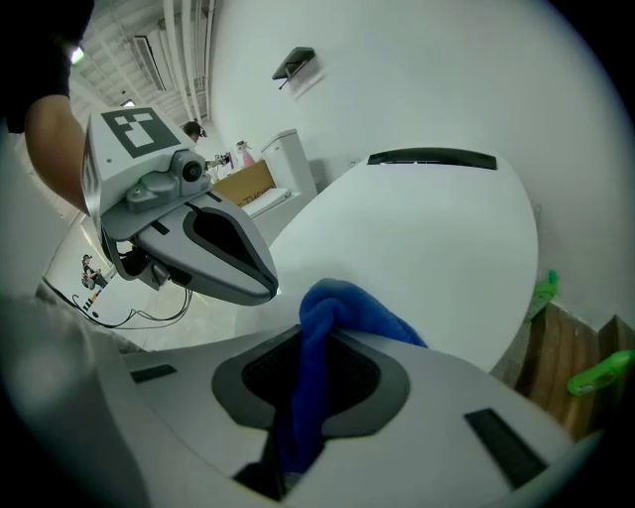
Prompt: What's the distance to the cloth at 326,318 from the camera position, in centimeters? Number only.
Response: 9.8

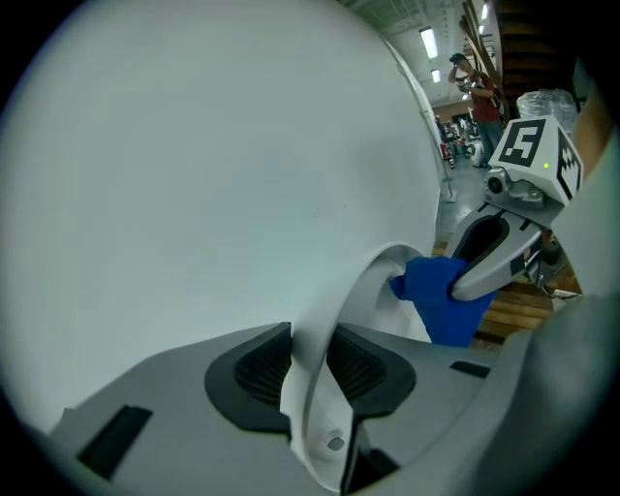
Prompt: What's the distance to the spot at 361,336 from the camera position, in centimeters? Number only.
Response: 8.0

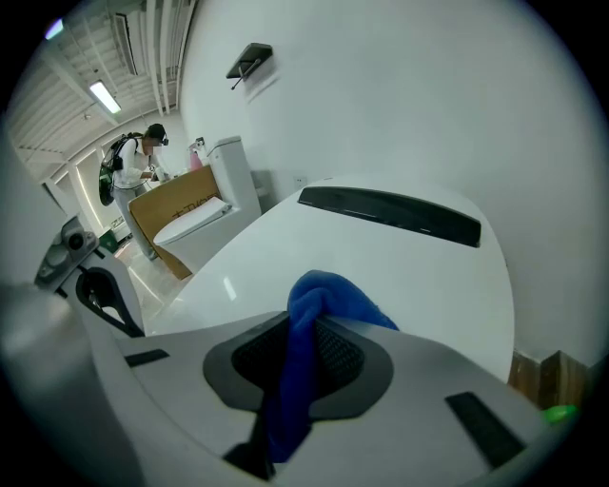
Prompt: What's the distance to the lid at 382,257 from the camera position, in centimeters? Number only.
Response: 14.9

